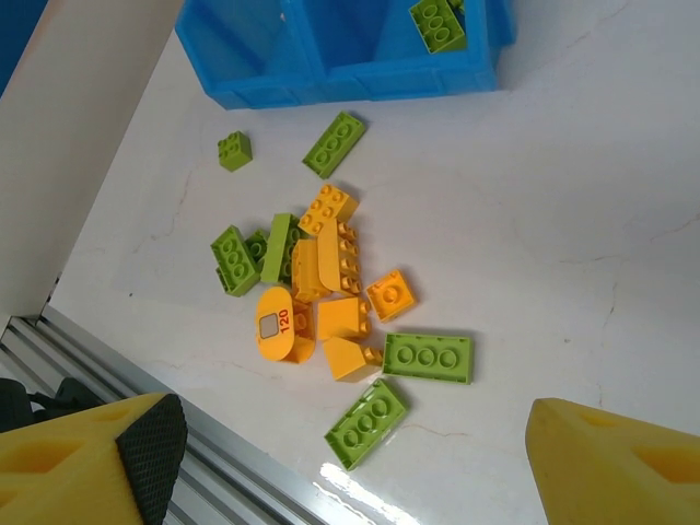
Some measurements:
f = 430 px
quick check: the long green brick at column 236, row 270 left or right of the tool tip left
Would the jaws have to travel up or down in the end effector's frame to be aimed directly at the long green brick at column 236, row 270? down
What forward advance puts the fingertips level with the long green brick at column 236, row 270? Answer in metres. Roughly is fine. 0.28
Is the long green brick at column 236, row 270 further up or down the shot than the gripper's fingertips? Up.
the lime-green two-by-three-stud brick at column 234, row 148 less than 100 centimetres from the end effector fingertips Yep.
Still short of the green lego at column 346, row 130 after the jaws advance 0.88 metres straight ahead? Nope.
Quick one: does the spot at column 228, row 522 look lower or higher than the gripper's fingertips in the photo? Lower.
